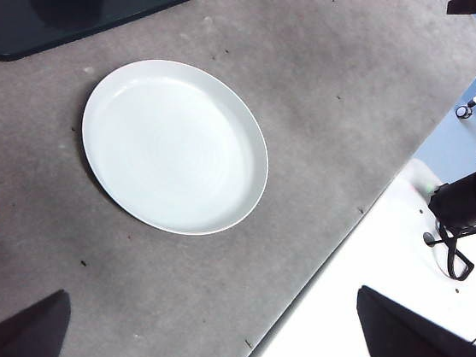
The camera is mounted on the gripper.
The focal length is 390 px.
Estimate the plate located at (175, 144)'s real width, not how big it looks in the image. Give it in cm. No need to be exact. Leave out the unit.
19

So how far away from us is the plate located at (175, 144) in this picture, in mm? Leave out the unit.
387

